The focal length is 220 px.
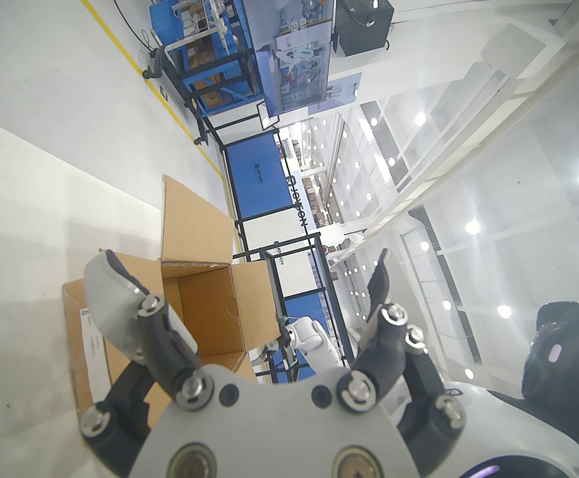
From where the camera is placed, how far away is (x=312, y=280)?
3.269 m

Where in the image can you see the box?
(203, 289)

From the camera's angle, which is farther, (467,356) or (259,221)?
(467,356)

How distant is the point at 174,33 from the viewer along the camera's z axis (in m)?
2.185

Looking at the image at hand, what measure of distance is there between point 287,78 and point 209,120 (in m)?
1.530

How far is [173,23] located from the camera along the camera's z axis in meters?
2.147

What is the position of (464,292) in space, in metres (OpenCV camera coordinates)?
(3.921, 1.037, 4.326)

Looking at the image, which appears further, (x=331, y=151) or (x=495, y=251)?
(x=331, y=151)

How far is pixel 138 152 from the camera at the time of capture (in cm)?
153.3

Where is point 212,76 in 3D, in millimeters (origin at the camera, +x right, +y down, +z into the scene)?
(-782, -2023, 2559)

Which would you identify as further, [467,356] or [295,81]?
[467,356]

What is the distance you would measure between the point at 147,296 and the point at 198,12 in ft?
11.757

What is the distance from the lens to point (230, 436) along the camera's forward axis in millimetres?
52

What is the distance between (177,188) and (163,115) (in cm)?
225.8

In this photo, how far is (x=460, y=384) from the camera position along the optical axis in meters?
0.425

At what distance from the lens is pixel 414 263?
17.490ft

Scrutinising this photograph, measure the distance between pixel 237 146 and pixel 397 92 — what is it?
287.2cm

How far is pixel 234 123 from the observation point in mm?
3299
